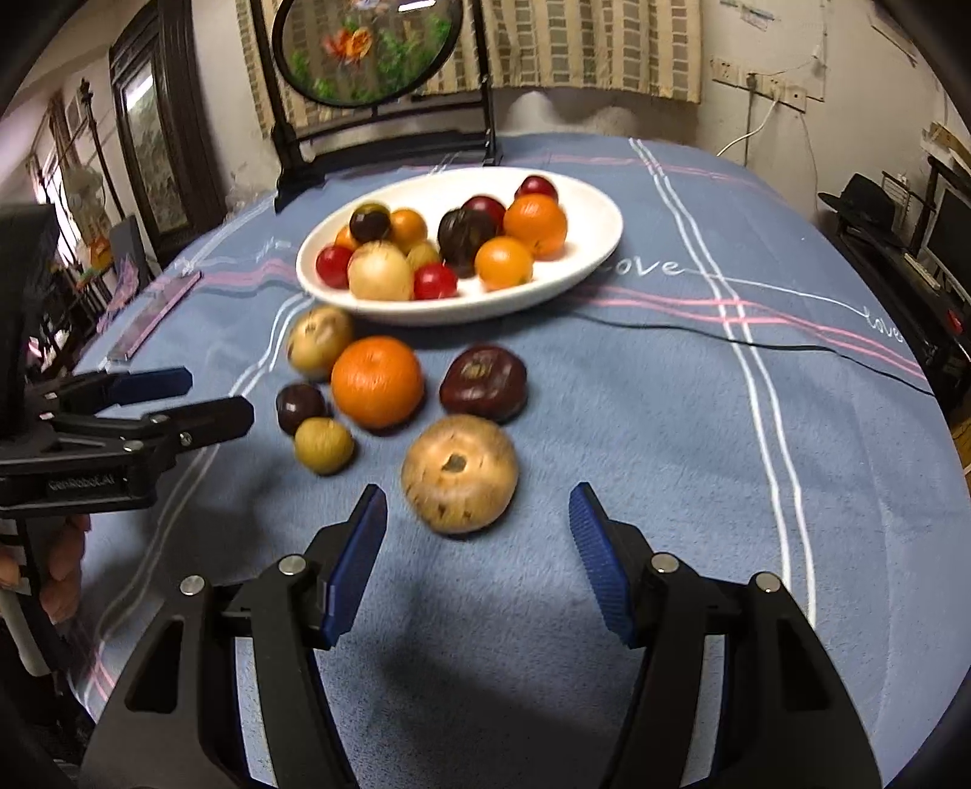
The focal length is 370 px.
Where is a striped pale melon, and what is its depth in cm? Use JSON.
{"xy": [319, 342], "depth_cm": 19.1}
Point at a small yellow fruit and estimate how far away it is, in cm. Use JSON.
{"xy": [323, 446], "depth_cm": 15.2}
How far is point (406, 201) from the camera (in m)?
0.337
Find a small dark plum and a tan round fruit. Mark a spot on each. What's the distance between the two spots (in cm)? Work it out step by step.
Small dark plum: at (301, 408), depth ≈ 16.7 cm
Tan round fruit: at (460, 474), depth ≈ 12.8 cm
Difference across the image ≈ 8.3 cm
Depth difference = 16.7 − 12.8 = 3.9 cm
Distance = √(difference across the image² + depth difference²) = √(8.3² + 3.9²) = 9.2 cm
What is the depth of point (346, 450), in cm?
15.9
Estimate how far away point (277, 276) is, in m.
0.282
